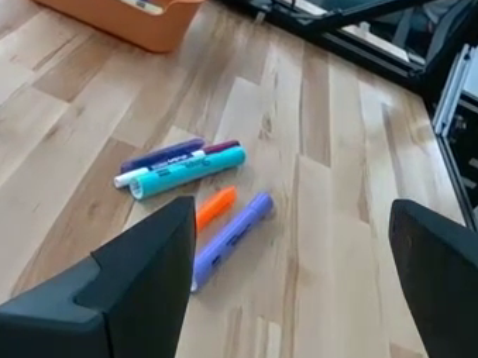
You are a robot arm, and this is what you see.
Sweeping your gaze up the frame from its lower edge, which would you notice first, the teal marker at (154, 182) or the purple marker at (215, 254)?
the purple marker
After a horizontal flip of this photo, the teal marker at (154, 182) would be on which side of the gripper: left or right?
right
